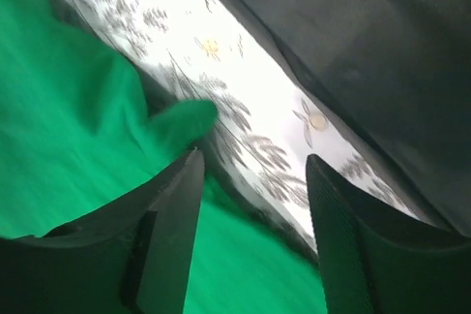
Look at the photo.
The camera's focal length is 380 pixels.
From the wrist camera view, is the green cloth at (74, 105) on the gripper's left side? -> yes
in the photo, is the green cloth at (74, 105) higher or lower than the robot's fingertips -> higher
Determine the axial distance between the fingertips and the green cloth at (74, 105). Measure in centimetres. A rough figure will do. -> 5 cm
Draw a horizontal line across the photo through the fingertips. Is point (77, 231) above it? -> no
